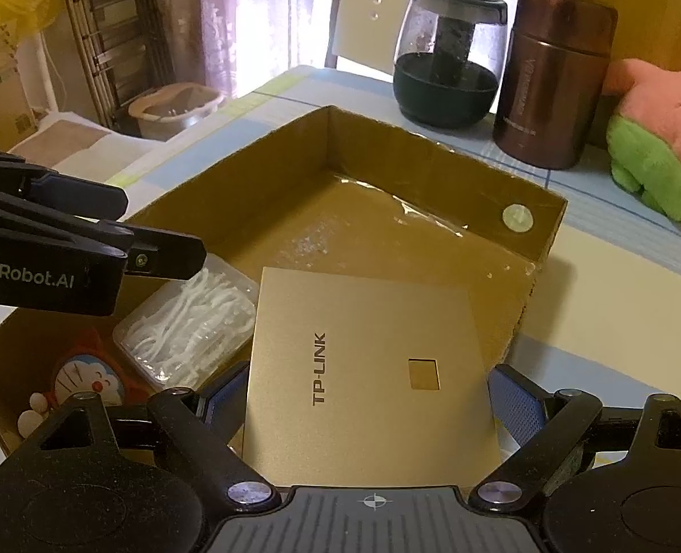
Guess how far pixel (149, 76) is from the lens. Roughly is fine.
Answer: roughly 186 centimeters
Please tell me whether pixel (624, 97) or pixel (591, 286) is farther from the camera.
Answer: pixel (624, 97)
Work out how far pixel (169, 19) is from the camera's viewpoint. Roughly is fine.
Answer: roughly 165 centimeters
Range to pixel (254, 245)? Roughly is fine.
Answer: roughly 32 centimeters
Using depth, how far is pixel (327, 31) from pixel (169, 19)? Roughly is fine.
Answer: roughly 91 centimeters
Which object, pixel (327, 31) or pixel (605, 342), has more distance to the camera?
Answer: pixel (327, 31)
